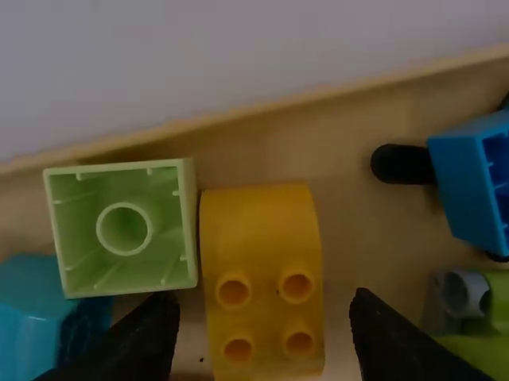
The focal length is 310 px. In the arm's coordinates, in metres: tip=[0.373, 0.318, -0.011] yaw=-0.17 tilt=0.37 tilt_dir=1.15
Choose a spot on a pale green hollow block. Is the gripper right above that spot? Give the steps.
Pale green hollow block: pixel (124, 227)
Going straight down, the gripper lands at: (262, 305)
Offset right in the picture: about -0.037 m
Offset up in the picture: about 0.027 m
Picture right, in the arm's axes = (cos(yaw), sin(yaw)) = (cos(-0.17), sin(-0.17)) = (0.986, -0.169)
Picture up, in the arm's axes = (-sin(yaw), cos(yaw)) = (0.169, 0.986)
Move = offset right * picture right + offset up * picture up = -0.037 * (0.986, -0.169) + 0.027 * (0.169, 0.986) = (-0.032, 0.033) m
Target = tip + move = (0.373, 0.318) + (-0.032, 0.033) = (0.341, 0.351) m
Length of the move = sqrt((-0.032)^2 + 0.033^2) = 0.046 m
Lined up (within 0.02 m)? 0.046 >= 0.02, so no
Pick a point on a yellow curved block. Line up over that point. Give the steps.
Yellow curved block: pixel (261, 263)
Going straight down, the gripper lands at: (262, 305)
Offset right in the picture: about -0.002 m
Offset up in the picture: about 0.017 m
Picture right, in the arm's axes = (cos(yaw), sin(yaw)) = (cos(-0.17), sin(-0.17)) = (0.986, -0.169)
Picture up, in the arm's axes = (-sin(yaw), cos(yaw)) = (0.169, 0.986)
Move = offset right * picture right + offset up * picture up = -0.002 * (0.986, -0.169) + 0.017 * (0.169, 0.986) = (0.001, 0.017) m
Target = tip + move = (0.373, 0.318) + (0.001, 0.017) = (0.374, 0.335) m
Length of the move = sqrt(0.001^2 + 0.017^2) = 0.017 m
Lined up to begin with (within 0.02 m)? 0.017 < 0.02, so yes
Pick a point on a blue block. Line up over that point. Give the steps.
Blue block: pixel (469, 182)
Going straight down, the gripper lands at: (262, 305)
Offset right in the picture: about 0.052 m
Offset up in the picture: about 0.038 m
Picture right, in the arm's axes = (cos(yaw), sin(yaw)) = (cos(-0.17), sin(-0.17)) = (0.986, -0.169)
Picture up, in the arm's axes = (-sin(yaw), cos(yaw)) = (0.169, 0.986)
Move = offset right * picture right + offset up * picture up = 0.052 * (0.986, -0.169) + 0.038 * (0.169, 0.986) = (0.058, 0.029) m
Target = tip + move = (0.373, 0.318) + (0.058, 0.029) = (0.431, 0.347) m
Length of the move = sqrt(0.058^2 + 0.029^2) = 0.065 m
Lined up to begin with (within 0.02 m)? 0.065 >= 0.02, so no
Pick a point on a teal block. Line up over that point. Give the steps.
Teal block: pixel (33, 318)
Going straight down, the gripper lands at: (262, 305)
Offset right in the picture: about -0.055 m
Offset up in the picture: about 0.009 m (measured in the arm's xy plane; from this camera angle, the point appears below the landing spot)
Picture right, in the arm's axes = (cos(yaw), sin(yaw)) = (cos(-0.17), sin(-0.17)) = (0.986, -0.169)
Picture up, in the arm's axes = (-sin(yaw), cos(yaw)) = (0.169, 0.986)
Move = offset right * picture right + offset up * picture up = -0.055 * (0.986, -0.169) + 0.009 * (0.169, 0.986) = (-0.053, 0.018) m
Target = tip + move = (0.373, 0.318) + (-0.053, 0.018) = (0.320, 0.336) m
Length of the move = sqrt((-0.053)^2 + 0.018^2) = 0.056 m
Lined up to begin with (within 0.02 m)? 0.056 >= 0.02, so no
